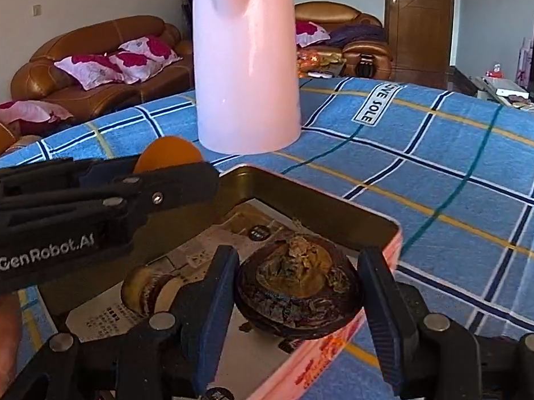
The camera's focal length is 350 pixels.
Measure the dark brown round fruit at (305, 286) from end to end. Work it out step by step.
True size ≈ 3.9 cm
Opposite edges: (238, 309), (355, 270)
Size in pixels = √((355 - 238)² + (309 - 270)²) = 123 px
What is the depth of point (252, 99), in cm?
39.4
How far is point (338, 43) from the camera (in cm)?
330.0
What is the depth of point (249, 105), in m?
0.40
